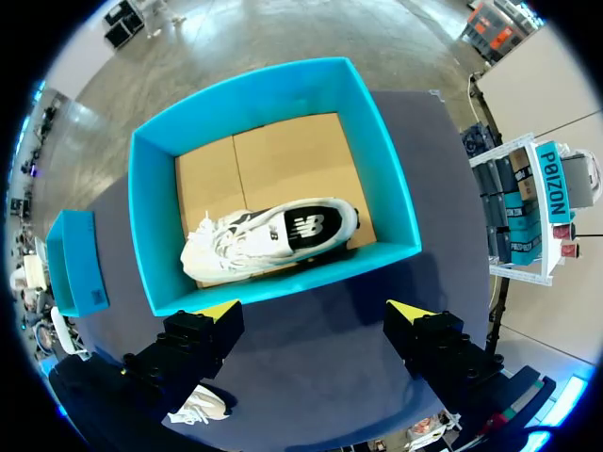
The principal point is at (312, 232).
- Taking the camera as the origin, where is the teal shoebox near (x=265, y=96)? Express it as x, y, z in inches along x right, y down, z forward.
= (-3.2, -8.6, 10.2)
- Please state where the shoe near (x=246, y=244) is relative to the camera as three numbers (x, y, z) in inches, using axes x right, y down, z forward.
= (-3.4, 0.6, 9.5)
